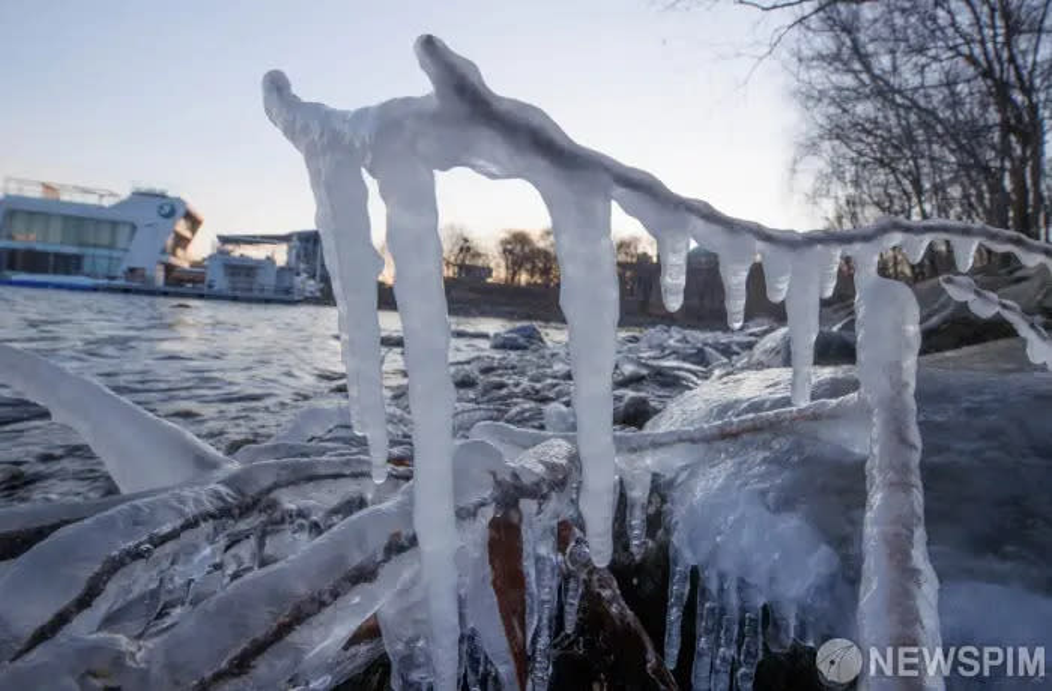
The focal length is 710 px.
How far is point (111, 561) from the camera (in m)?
0.54
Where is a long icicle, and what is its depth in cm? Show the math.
Location: (589, 341)
Opposite edges: (577, 182), (604, 564)
Size in pixels = sqrt((604 - 577)^2 + (564 - 182)^2) = 383 px
Real size: about 26.0 cm
Distance = focal length * real size / size in pixels = 710 * 26.0 / 383 = 48.2 cm
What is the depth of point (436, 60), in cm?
41.1
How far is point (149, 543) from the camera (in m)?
0.57
